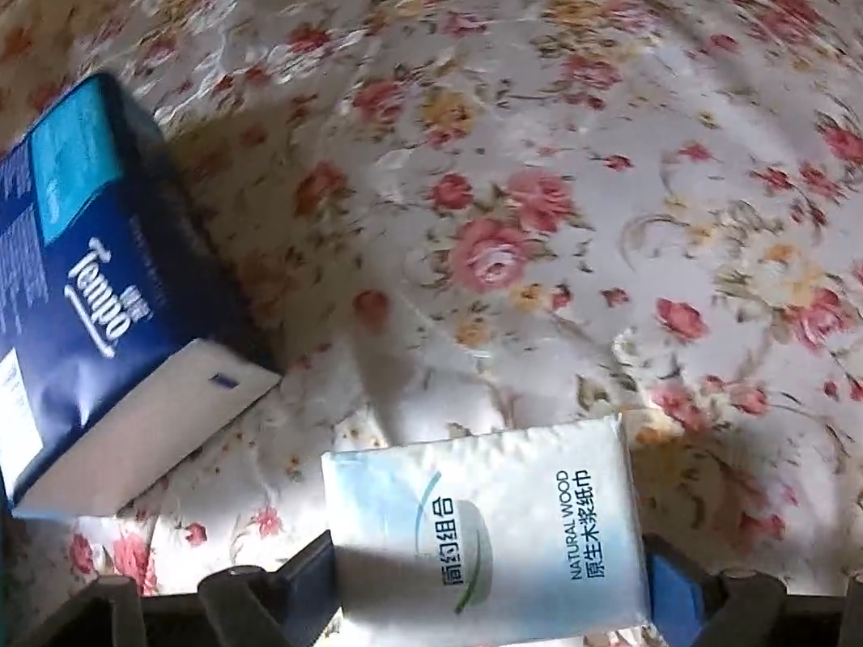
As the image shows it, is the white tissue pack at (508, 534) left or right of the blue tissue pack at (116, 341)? right
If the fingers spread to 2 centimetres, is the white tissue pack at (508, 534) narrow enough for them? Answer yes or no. no
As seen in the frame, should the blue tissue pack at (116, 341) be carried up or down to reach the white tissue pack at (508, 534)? down
